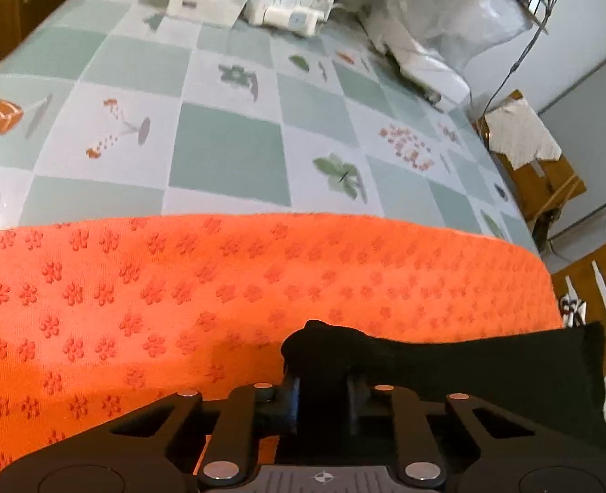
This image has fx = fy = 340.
d(the grey-white plastic bag seen at x=447, y=14, the black cloth seen at x=465, y=372)	556 mm
camera range to the spot at pixel x=240, y=324	193 mm
estimated depth of the grey-white plastic bag seen at x=447, y=14	446 mm
more distant: the desk seen at x=232, y=151 or the black cloth seen at x=465, y=372	the desk
measured depth of the spot at pixel x=457, y=97	558 mm
depth at the spot at pixel x=195, y=137	255 mm
the spot at pixel x=98, y=336 depth from viewpoint	149 mm
the spot at pixel x=397, y=82 depth value	560 mm
